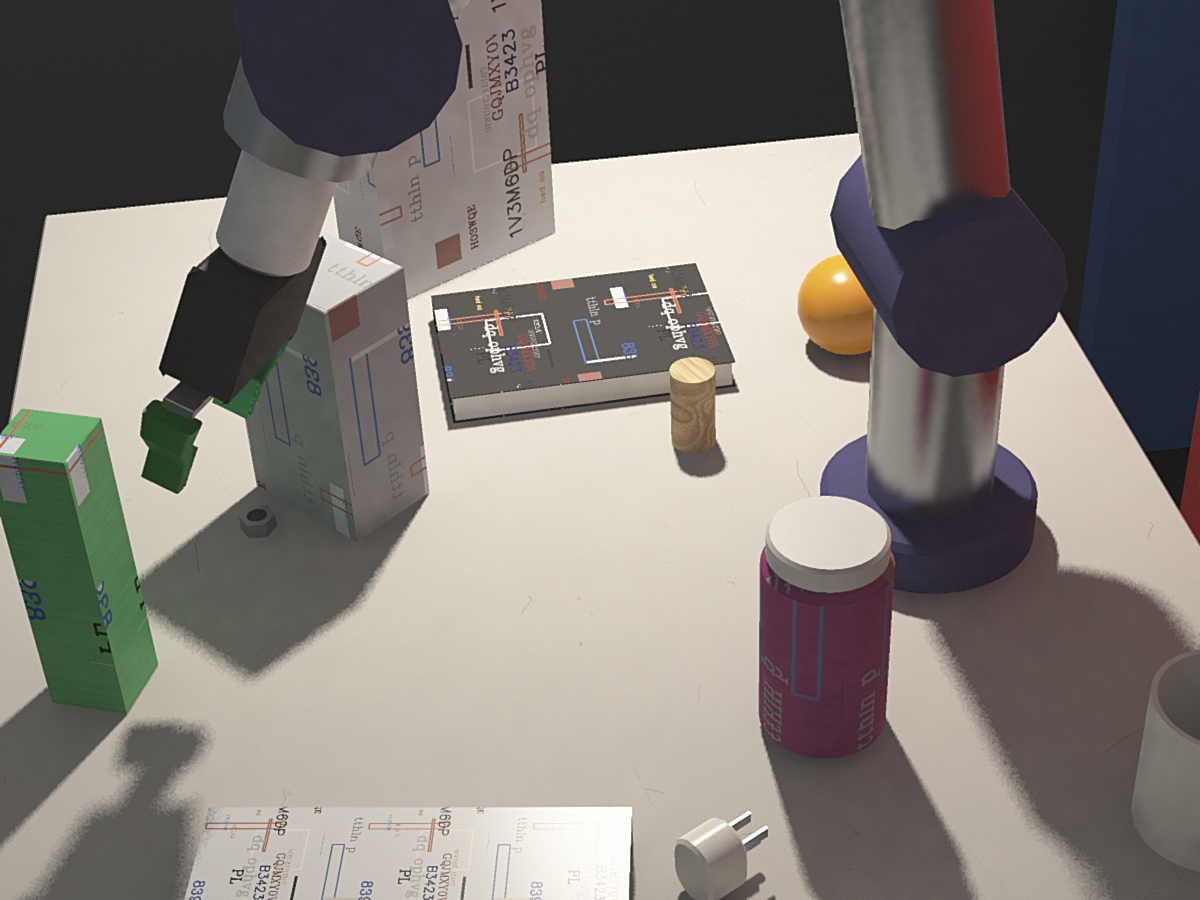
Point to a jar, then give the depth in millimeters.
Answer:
[825, 626], 993 millimeters

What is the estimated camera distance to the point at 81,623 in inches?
42.08

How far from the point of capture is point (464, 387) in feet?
4.306

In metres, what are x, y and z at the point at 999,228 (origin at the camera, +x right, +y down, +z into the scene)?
(0.205, -0.114, 1.026)

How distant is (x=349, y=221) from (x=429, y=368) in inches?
5.43

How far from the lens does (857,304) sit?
131.8cm

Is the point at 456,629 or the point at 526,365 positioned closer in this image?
the point at 456,629

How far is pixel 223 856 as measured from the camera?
98.1 cm

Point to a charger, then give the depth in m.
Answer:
(715, 857), 0.958 m

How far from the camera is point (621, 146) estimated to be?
3.546 meters

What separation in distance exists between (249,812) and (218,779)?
0.064 m

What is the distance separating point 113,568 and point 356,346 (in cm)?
19.1

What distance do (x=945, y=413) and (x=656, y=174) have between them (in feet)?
1.731

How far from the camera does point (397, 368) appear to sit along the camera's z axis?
118.7 centimetres

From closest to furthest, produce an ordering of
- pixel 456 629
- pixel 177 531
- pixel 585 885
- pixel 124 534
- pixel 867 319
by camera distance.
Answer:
pixel 585 885
pixel 124 534
pixel 456 629
pixel 177 531
pixel 867 319

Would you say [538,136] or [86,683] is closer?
[86,683]

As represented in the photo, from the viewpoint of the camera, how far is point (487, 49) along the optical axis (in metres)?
1.387

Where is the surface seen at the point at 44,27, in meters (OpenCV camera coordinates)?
(-1.128, -0.858, 4.061)

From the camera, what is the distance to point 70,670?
43.07 inches
